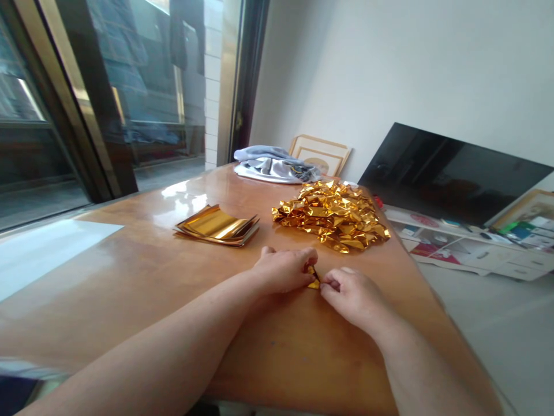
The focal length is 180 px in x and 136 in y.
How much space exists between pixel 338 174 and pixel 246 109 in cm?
89.4

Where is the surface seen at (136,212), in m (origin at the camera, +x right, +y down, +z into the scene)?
(-0.328, 0.016, 0.514)

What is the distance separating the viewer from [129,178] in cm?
78.9

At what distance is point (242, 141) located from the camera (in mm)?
1390

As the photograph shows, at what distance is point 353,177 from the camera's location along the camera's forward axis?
145.1cm

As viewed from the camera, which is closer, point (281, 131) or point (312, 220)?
point (312, 220)

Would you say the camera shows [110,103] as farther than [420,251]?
No

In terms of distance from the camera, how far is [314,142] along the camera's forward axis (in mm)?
1499

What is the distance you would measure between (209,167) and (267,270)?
1548 millimetres

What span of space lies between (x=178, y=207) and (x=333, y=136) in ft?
7.31

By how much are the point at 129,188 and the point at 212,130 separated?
887 millimetres

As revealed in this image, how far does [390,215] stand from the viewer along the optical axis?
4.864 ft

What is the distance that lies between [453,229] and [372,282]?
1702mm

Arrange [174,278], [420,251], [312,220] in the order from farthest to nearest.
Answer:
[420,251]
[312,220]
[174,278]

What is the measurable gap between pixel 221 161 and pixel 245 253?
1.31 metres

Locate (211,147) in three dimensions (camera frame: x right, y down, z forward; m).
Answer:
(-0.468, -0.594, 1.517)

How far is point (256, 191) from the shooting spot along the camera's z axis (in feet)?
4.32

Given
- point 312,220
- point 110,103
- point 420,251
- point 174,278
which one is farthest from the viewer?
point 420,251

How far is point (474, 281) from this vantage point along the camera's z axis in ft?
5.14

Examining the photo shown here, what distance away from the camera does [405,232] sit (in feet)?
4.68

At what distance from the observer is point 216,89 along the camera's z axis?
49.77 inches

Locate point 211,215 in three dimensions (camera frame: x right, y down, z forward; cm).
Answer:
(-15.0, 2.4, 47.9)
